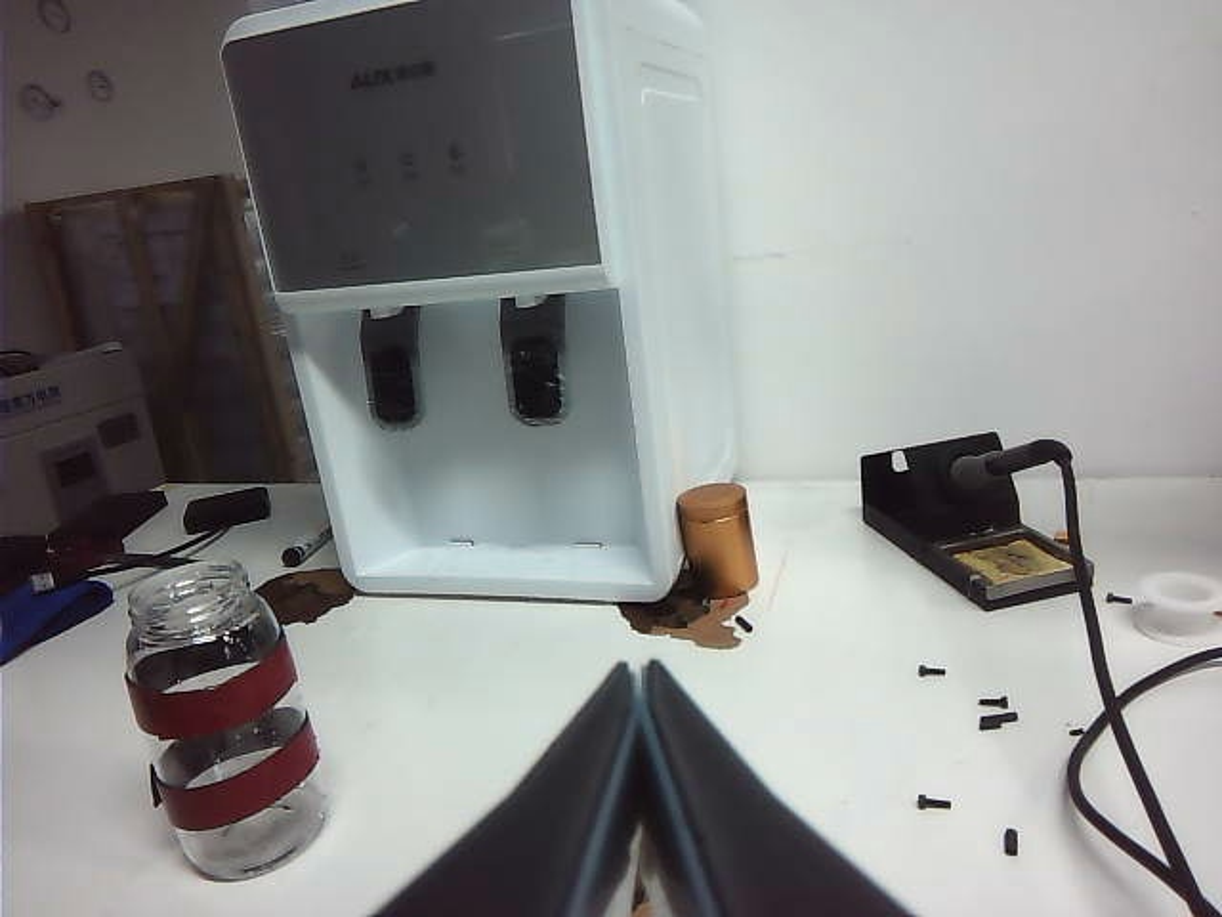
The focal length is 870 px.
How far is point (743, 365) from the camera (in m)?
0.763
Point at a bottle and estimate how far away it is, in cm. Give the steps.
Position in the image: (214, 692)
Endpoints: (188, 567), (258, 874)
Apparent size = sqrt((258 - 188)**2 + (874 - 567)**2) = 315 px
Physical size ~ 13.6 cm
Distance from the camera = focal length * physical size / apparent size = 870 * 13.6 / 315 = 37.6 cm
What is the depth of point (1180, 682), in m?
0.435
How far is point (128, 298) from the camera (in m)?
2.262
